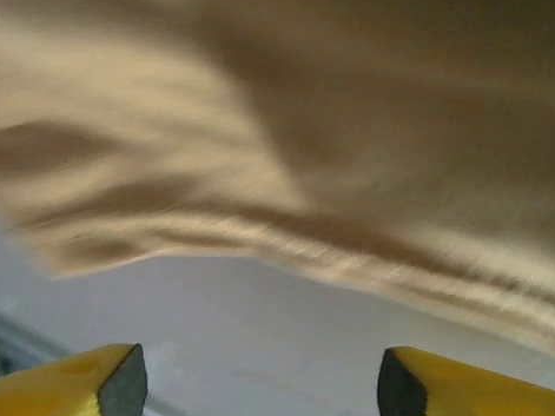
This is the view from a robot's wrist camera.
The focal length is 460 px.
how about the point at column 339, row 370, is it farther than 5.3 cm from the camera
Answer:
yes
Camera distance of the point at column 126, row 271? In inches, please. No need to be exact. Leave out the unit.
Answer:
5
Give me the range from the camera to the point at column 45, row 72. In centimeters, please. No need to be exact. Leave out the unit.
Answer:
9
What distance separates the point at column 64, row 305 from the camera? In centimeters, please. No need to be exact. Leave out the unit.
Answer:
18
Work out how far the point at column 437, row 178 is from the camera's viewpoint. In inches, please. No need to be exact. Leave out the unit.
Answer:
3
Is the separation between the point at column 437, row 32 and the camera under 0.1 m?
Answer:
yes
